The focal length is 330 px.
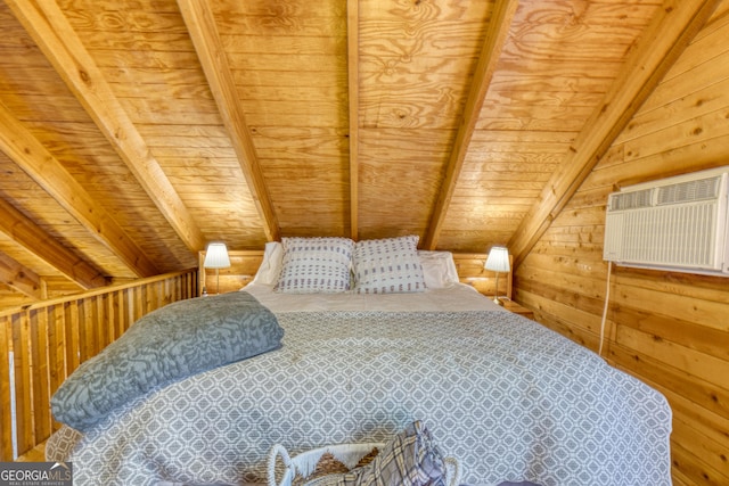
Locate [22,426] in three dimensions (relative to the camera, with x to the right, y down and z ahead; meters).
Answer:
(-1.71, 0.92, 1.64)

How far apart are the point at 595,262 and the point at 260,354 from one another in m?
2.17

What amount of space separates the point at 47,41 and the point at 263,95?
0.96 metres

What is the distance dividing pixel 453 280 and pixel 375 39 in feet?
5.72

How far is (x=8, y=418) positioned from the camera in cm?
158

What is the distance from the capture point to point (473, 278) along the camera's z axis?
3074 millimetres

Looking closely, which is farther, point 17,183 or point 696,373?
point 17,183

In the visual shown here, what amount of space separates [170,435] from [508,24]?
2.05 m

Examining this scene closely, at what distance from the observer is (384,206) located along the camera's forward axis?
2.72 metres

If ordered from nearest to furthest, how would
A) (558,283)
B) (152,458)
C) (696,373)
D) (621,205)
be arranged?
(152,458) → (696,373) → (621,205) → (558,283)

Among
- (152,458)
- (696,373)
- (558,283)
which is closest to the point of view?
(152,458)

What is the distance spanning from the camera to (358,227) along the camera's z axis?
9.52 ft

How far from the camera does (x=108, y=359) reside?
942 mm

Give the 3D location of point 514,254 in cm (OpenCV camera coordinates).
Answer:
(141, 11, 310)

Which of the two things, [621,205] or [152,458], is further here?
[621,205]

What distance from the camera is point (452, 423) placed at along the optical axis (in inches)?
38.7

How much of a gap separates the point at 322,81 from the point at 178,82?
2.62 feet

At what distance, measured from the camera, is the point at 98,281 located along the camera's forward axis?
3.13 metres

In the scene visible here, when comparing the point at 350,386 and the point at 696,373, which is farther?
the point at 696,373

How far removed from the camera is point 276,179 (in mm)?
2463

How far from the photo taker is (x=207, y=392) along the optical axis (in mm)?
965

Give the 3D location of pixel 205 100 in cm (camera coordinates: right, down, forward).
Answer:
(-92, -82, 190)

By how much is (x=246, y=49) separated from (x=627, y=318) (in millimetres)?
2591
